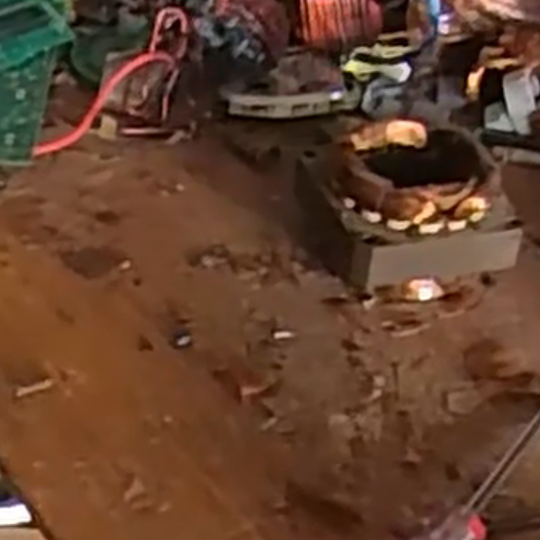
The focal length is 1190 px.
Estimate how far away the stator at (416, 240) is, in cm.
53.4
